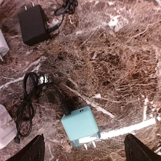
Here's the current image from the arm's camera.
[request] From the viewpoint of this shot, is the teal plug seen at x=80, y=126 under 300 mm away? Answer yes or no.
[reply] Yes.
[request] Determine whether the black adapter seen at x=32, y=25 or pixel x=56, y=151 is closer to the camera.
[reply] black adapter seen at x=32, y=25
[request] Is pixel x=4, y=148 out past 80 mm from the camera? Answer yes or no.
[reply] Yes.
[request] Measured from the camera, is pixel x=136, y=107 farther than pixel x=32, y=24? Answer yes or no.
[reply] Yes.
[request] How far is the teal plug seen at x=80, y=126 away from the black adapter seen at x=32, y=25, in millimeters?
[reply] 143
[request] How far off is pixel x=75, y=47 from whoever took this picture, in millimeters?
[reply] 155
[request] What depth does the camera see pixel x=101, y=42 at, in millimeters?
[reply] 154
